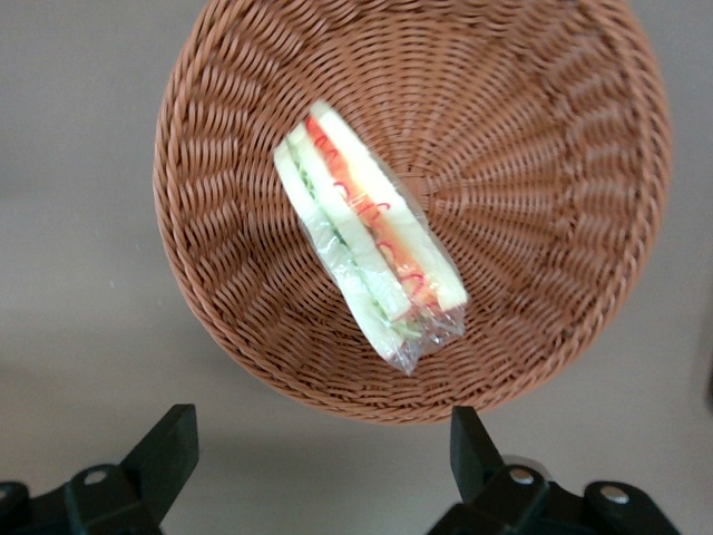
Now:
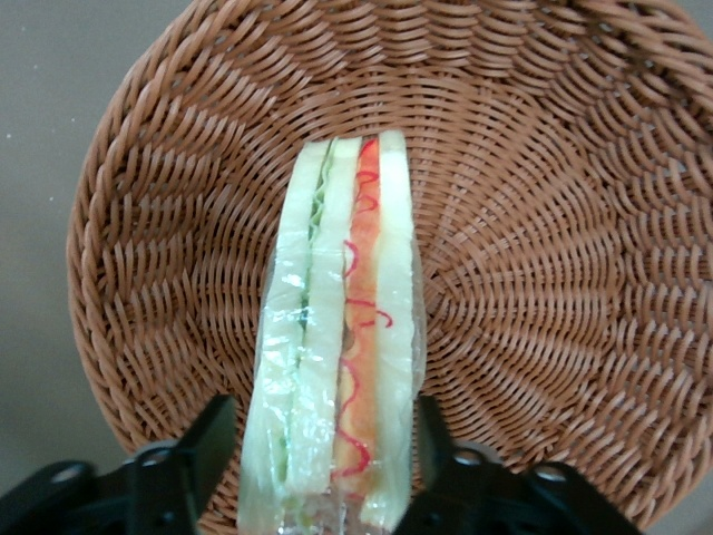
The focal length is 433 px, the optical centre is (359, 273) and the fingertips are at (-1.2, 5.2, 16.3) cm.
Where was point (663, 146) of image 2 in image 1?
out of view
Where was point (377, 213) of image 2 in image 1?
[339, 155]
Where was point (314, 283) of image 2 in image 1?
[333, 218]
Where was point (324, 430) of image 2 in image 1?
[392, 282]
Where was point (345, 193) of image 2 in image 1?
[315, 159]
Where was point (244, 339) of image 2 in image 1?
[328, 298]
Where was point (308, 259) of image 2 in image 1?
[320, 209]
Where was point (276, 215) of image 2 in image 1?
[289, 206]
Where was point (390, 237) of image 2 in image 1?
[356, 162]
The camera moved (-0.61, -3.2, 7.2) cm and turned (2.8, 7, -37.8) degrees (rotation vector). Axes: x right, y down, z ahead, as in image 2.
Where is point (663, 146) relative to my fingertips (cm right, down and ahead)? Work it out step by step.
In image 1: out of view, so can't triangulate
Depth ≈ 17.5 cm
Right of the camera = (x − centre x) × depth / focal length = (663 − 359) × 17.5 / 433 = 12.3 cm
Down from the camera = (y − centre y) × depth / focal length = (146 − 273) × 17.5 / 433 = -5.1 cm
From the fingertips = (right, down, depth) − fingertips = (12.3, -5.1, 17.5) − (-1.2, 5.2, 16.3) = (13.5, -10.3, 1.2) cm
Between the fingers? no
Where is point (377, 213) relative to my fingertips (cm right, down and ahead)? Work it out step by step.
In image 1: (339, 155)
Lens distortion: small
With the camera's turn undone = (339, 155) rotated by (-2.8, -7, 37.8) degrees = (359, 171)
Disparity in y = 171 − 213 = -42 px
Pixels from centre = 171 − 273 = -102 px
Depth = (focal length × move down − pixels from centre × move ahead) / disparity = (433 × (-3.2) − (-102) × 7.2) / (-42) = (-1385.6 − (-734.4)) / (-42) = -651.2 / (-42) = 15.5 cm
Right of the camera = (x − centre x) × depth / focal length = (377 − 359) × 15.5 / 433 = 0.6 cm
Down from the camera = (y − centre y) × depth / focal length = (213 − 273) × 15.5 / 433 = -2.1 cm
From the fingertips = (right, down, depth) − fingertips = (0.6, -2.1, 15.5) − (-1.2, 5.2, 16.3) = (1.8, -7.3, -0.8) cm
Between the fingers? no
